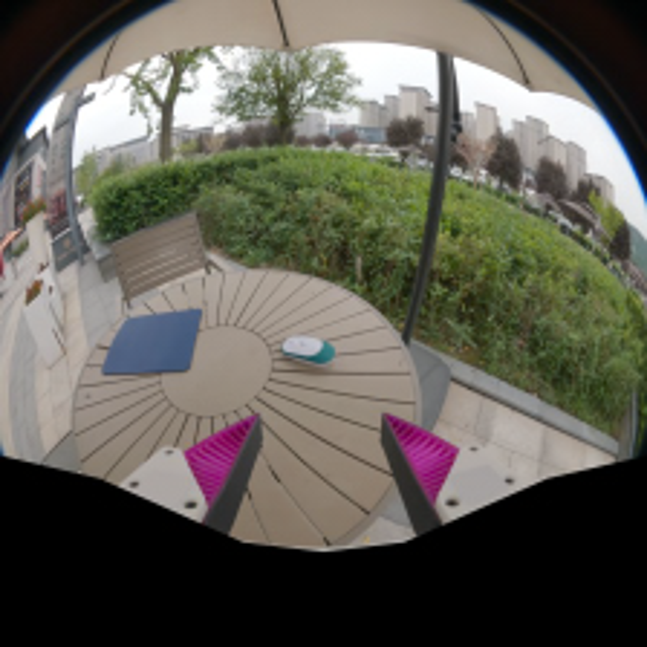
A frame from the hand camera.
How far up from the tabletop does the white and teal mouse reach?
30 millimetres
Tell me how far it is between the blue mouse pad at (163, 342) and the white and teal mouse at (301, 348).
323 millimetres
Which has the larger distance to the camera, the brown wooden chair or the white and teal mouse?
the brown wooden chair
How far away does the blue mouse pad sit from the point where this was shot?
490 millimetres
